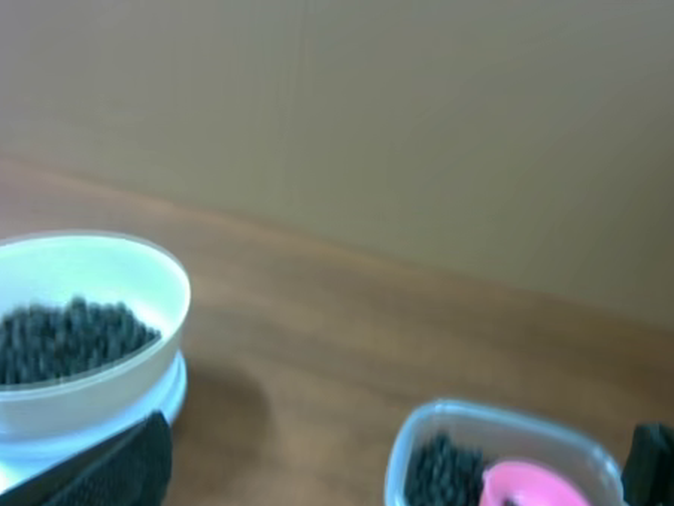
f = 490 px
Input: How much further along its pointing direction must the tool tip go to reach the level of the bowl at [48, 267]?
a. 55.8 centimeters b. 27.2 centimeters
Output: b
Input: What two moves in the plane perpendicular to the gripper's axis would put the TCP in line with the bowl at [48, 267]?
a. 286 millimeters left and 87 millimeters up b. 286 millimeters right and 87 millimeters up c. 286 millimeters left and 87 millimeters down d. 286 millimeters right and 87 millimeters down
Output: c
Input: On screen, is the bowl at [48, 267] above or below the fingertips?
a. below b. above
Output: b
